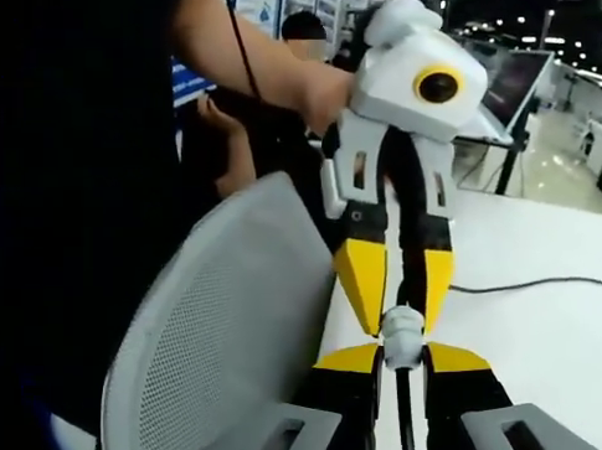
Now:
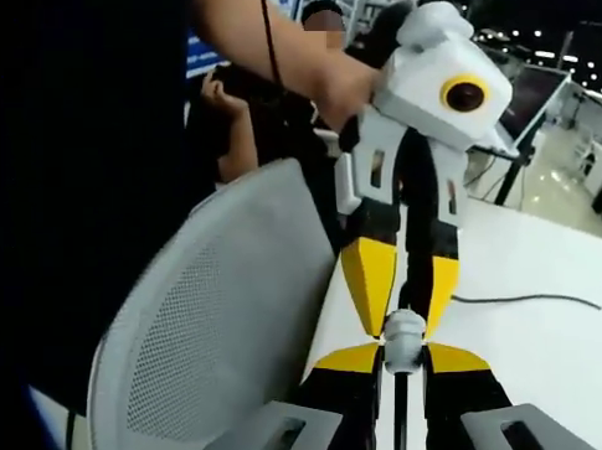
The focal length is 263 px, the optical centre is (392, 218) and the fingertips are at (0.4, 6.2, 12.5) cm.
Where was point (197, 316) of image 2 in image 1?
[203, 332]
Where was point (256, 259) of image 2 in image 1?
[257, 272]
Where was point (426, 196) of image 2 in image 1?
[413, 191]
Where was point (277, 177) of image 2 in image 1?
[269, 191]
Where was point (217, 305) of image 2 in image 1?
[222, 320]
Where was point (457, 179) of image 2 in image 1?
[444, 171]
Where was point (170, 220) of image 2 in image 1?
[171, 240]
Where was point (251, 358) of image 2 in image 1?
[261, 370]
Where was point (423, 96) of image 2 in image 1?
[397, 92]
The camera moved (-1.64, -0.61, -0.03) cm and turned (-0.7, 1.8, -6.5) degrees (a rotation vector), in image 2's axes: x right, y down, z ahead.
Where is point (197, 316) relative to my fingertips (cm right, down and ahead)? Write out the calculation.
Match in image 1: (203, 332)
Lens distortion: too large to triangulate
Depth ≈ 18.4 cm
Right of the camera ≈ -18.3 cm
Down from the camera ≈ 9.2 cm
From the fingertips = (right, down, depth) - fingertips = (-18.3, 9.2, 18.4) - (0.4, 6.2, 12.5) = (-18.7, 3.0, 5.9) cm
If I closed now, would that point be between the fingertips? no
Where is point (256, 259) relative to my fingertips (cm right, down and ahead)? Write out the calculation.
Match in image 1: (257, 272)
Lens distortion: too large to triangulate
Depth ≈ 26.2 cm
Right of the camera ≈ -15.2 cm
Down from the camera ≈ 4.6 cm
From the fingertips = (right, down, depth) - fingertips = (-15.2, 4.6, 26.2) - (0.4, 6.2, 12.5) = (-15.6, -1.6, 13.7) cm
If I closed now, would that point be between the fingertips? no
